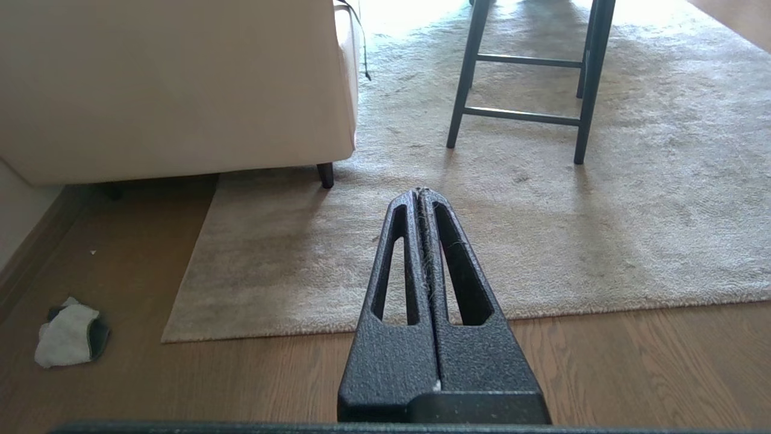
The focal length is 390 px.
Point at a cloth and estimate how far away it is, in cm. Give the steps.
Location: (67, 334)
Edges: (42, 324), (101, 354)
Size in pixels = √((101 − 42)² + (354 − 324)²) = 66 px
Actual size ≈ 14.4 cm
Distance = focal length × actual size / size in pixels = 390 × 14.4 / 66 = 85.1 cm
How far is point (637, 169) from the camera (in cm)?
106.8
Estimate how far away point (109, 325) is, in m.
0.878
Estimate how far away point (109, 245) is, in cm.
103.5
